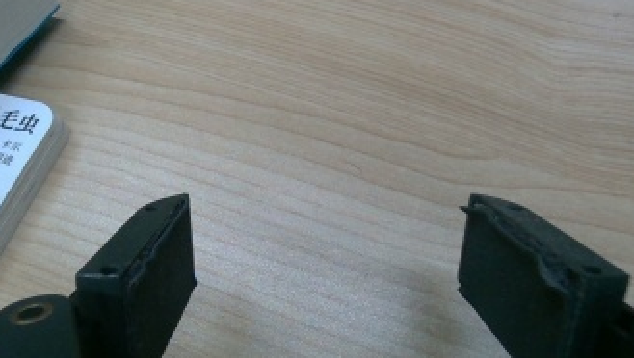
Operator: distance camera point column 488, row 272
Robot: 86 mm
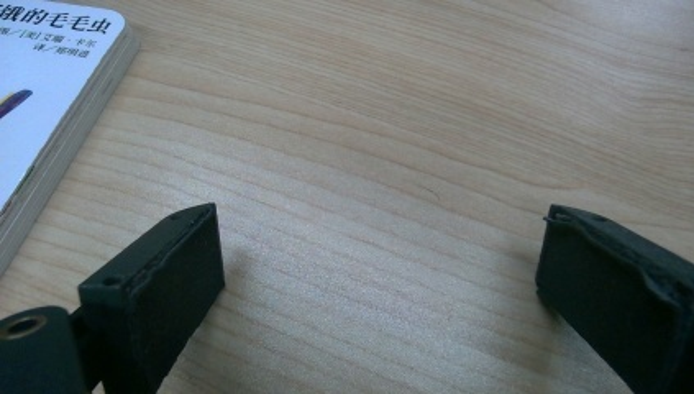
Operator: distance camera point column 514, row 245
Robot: 102 mm
